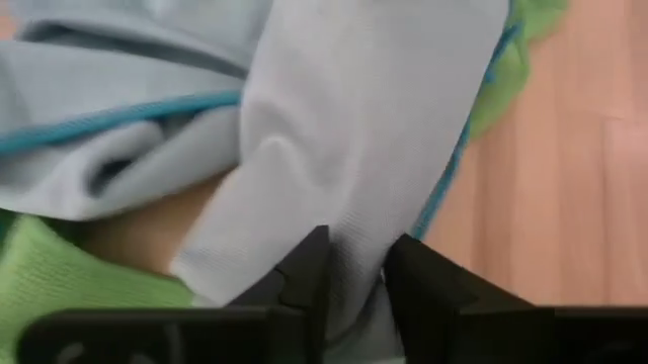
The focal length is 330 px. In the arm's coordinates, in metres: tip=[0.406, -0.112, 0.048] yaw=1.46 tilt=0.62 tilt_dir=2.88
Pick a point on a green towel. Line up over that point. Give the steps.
Green towel: pixel (537, 14)
Going straight down, the gripper lands at: (356, 242)
Gap right in the picture ≈ 0.117 m
Gap up in the picture ≈ 0.135 m
Picture right, in the arm's axes = (cos(yaw), sin(yaw)) = (cos(1.46), sin(1.46)) = (0.111, 0.994)
Picture up, in the arm's axes = (-sin(yaw), cos(yaw)) = (-0.994, 0.111)
Move = gap right * picture right + gap up * picture up = 0.117 * (0.111, 0.994) + 0.135 * (-0.994, 0.111) = (-0.121, 0.131) m
Target = tip + move = (0.406, -0.112) + (-0.121, 0.131) = (0.285, 0.019) m
Distance to move = sqrt((-0.121)^2 + 0.131^2) = 0.178 m
Lined up already (within 0.02 m)? 0.178 >= 0.02, so no
